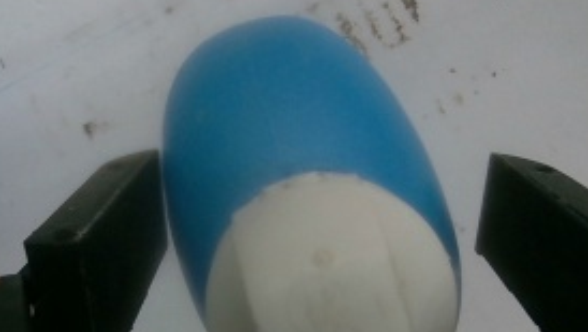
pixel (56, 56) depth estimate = 9.5 inches.
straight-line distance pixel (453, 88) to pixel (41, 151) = 8.7 inches.
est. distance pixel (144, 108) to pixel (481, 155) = 7.1 inches.
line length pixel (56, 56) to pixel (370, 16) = 6.5 inches.
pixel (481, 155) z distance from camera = 9.8 inches.
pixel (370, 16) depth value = 9.6 inches.
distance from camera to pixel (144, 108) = 9.6 inches.
